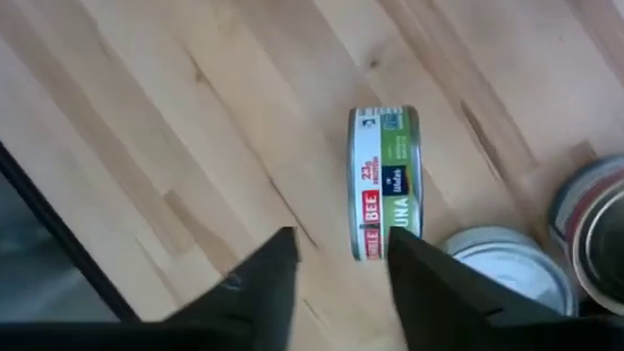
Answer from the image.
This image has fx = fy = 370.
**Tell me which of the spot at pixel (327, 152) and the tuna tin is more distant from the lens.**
The spot at pixel (327, 152)

